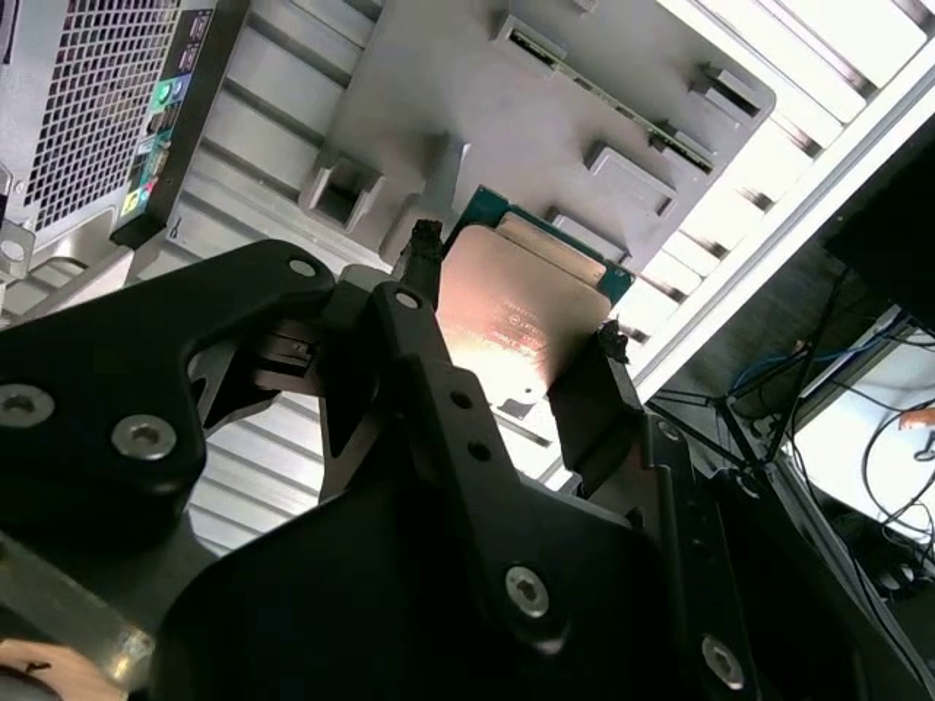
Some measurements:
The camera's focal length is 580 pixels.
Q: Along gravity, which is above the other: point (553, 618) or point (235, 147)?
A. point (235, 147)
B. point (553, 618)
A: B.
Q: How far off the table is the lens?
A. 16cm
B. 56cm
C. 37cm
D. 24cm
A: C.
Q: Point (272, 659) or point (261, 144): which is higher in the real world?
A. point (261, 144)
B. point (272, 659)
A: B.
